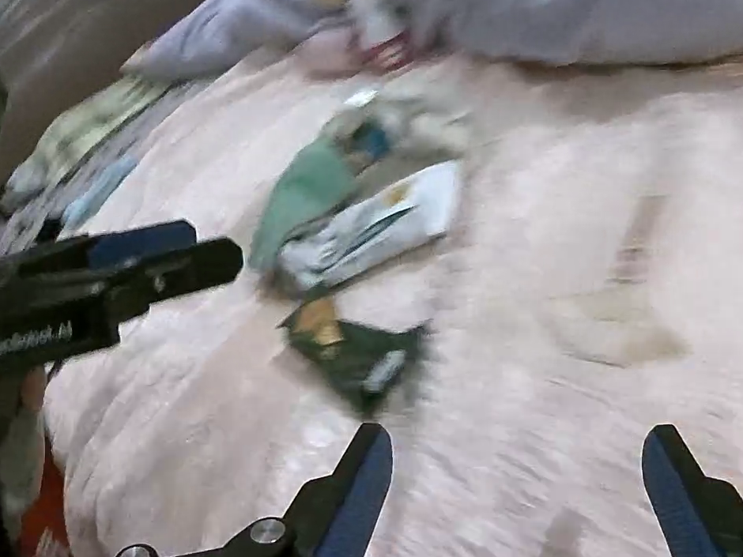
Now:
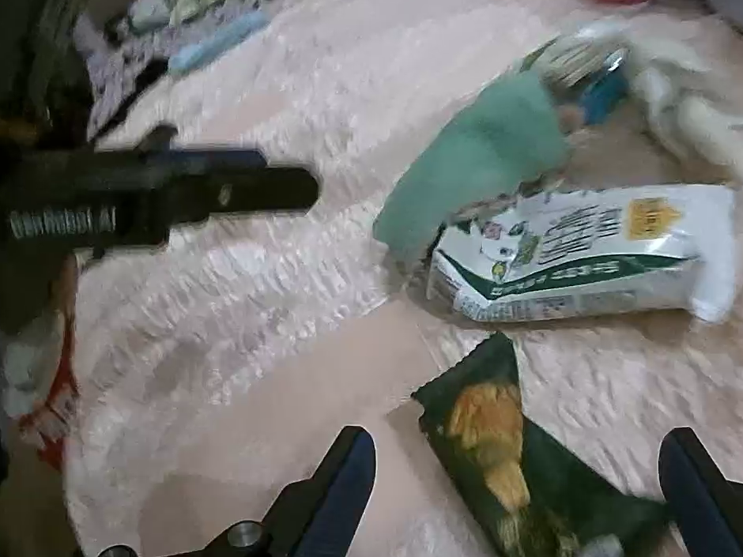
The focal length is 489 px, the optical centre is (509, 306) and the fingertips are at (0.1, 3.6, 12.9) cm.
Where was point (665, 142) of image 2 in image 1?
[415, 153]
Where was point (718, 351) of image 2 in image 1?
[452, 248]
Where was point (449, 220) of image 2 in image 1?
[285, 237]
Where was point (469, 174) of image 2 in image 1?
[294, 211]
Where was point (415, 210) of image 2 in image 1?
[266, 243]
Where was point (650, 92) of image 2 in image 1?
[391, 124]
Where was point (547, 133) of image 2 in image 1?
[339, 172]
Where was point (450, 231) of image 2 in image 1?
[288, 246]
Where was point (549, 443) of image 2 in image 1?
[357, 325]
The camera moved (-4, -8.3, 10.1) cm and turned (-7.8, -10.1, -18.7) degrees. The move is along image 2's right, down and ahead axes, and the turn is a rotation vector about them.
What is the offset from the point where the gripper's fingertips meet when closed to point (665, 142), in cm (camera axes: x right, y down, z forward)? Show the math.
Same point in image 1: (415, 153)
Lens distortion: too large to triangulate
Estimated depth ~ 20.9 cm
Right of the camera ~ 7.3 cm
Down from the camera ~ -7.6 cm
From the fingertips = (right, down, depth) - fingertips = (7.3, -7.6, 20.9) - (0.1, 3.6, 12.9) = (7.2, -11.2, 8.0) cm
Between the fingers? no
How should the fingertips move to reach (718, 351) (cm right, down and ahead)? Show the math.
Same point in image 1: (452, 248)
Lens distortion: small
With the camera's turn undone = (452, 248) rotated by (7.8, 10.1, 18.7) degrees = (570, 178)
Shift in y = 178 - 351 = -173 px
Pixels from centre = 178 - 306 = -128 px
Depth = (focal length * move down - pixels from centre * move ahead) / shift = (489 * (-8.3) - (-128) * 10.1) / (-173) = (-4058.7 - (-1292.8)) / (-173) = -2765.9 / (-173) = 16.0 cm
Right of the camera ~ 7.4 cm
Down from the camera ~ 1.6 cm
From the fingertips = (right, down, depth) - fingertips = (7.4, 1.6, 16.0) - (0.1, 3.6, 12.9) = (7.3, -2.0, 3.1) cm
Between the fingers? no
